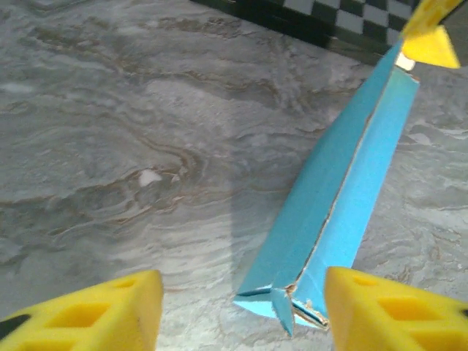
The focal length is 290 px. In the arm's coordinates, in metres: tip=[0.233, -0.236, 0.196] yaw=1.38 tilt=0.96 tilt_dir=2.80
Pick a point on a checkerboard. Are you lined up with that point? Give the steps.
Checkerboard: pixel (329, 18)
Spot straight below the gripper: (199, 314)
Error right in the image ≈ 0.157 m
Error up in the image ≈ 0.383 m
Image right, in the arm's axes = (cos(yaw), sin(yaw)) = (cos(1.38), sin(1.38)) = (0.190, 0.982)
Image up, in the arm's axes = (-sin(yaw), cos(yaw)) = (-0.982, 0.190)
Move = error right * image right + error up * image up = 0.157 * (0.190, 0.982) + 0.383 * (-0.982, 0.190) = (-0.346, 0.227) m
Target = tip + move = (0.233, -0.236) + (-0.346, 0.227) = (-0.113, -0.009) m
Distance to move = sqrt((-0.346)^2 + 0.227^2) = 0.414 m
Lined up (within 0.02 m)? 0.414 >= 0.02, so no
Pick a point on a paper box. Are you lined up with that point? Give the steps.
Paper box: pixel (344, 190)
Spot straight below the gripper: (199, 314)
Error right in the image ≈ 0.072 m
Error up in the image ≈ 0.061 m
Image right, in the arm's axes = (cos(yaw), sin(yaw)) = (cos(1.38), sin(1.38)) = (0.190, 0.982)
Image up, in the arm's axes = (-sin(yaw), cos(yaw)) = (-0.982, 0.190)
Move = error right * image right + error up * image up = 0.072 * (0.190, 0.982) + 0.061 * (-0.982, 0.190) = (-0.046, 0.082) m
Target = tip + move = (0.233, -0.236) + (-0.046, 0.082) = (0.187, -0.154) m
Distance to move = sqrt((-0.046)^2 + 0.082^2) = 0.094 m
Lined up (within 0.02 m)? 0.094 >= 0.02, so no
